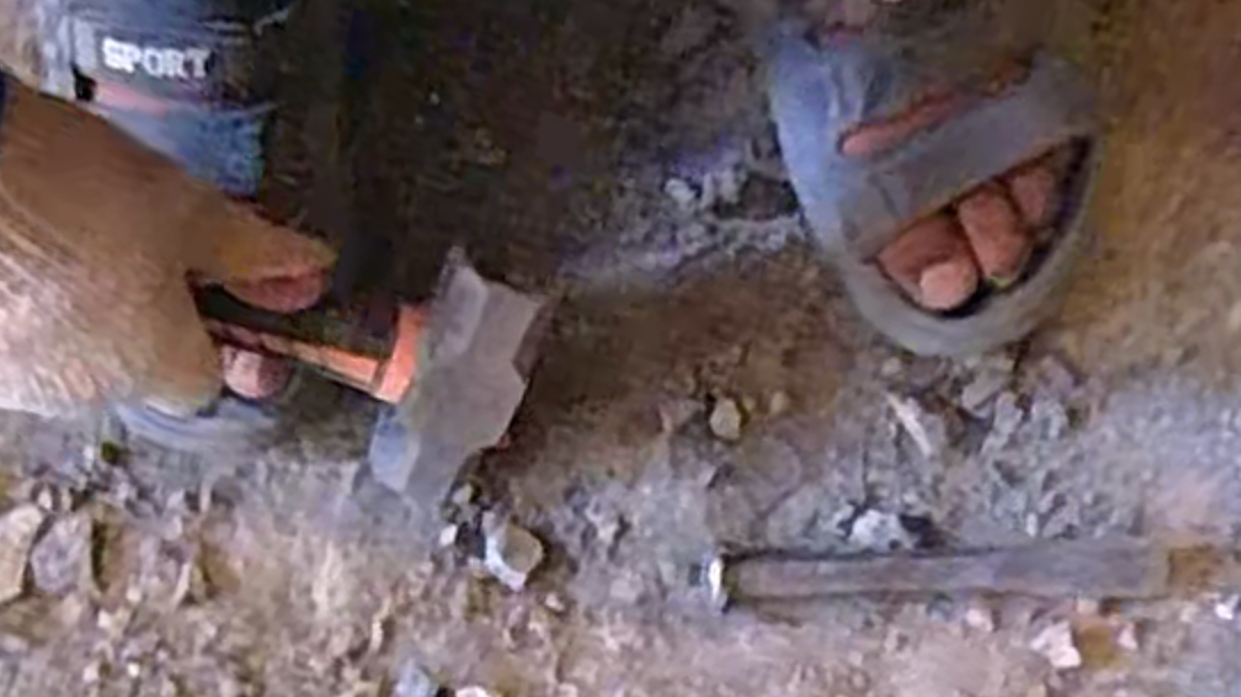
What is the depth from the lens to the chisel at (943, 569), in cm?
58.9
